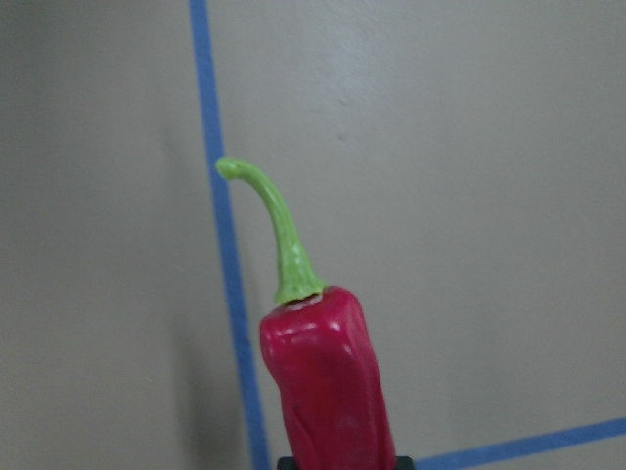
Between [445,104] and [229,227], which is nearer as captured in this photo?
[229,227]

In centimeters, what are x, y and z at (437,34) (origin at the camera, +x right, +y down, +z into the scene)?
(7.8, -12.7, 28.5)

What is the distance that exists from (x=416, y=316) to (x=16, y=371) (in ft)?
0.691

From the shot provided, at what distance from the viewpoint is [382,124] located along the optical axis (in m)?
0.271

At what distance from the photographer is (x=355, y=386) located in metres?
0.129

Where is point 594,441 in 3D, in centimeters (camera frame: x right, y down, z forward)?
(16.7, 12.2, 26.9)

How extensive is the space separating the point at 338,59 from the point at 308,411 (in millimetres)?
212

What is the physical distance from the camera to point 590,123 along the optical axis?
0.968ft

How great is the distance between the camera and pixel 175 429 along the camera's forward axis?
0.765ft

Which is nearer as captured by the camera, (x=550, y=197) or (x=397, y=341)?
(x=397, y=341)

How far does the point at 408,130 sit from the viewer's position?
0.273 metres

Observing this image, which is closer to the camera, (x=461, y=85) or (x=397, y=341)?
(x=397, y=341)

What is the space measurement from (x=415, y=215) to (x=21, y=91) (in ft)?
0.742

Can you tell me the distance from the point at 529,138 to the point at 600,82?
69mm

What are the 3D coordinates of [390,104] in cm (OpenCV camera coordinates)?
(4.7, -8.0, 27.4)

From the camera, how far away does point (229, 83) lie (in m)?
0.259

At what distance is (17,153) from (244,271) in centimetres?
13.3

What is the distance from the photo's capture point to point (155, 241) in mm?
242

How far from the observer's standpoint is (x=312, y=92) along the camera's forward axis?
0.267 m

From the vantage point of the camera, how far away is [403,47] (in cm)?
28.1

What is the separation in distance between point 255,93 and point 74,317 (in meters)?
0.155
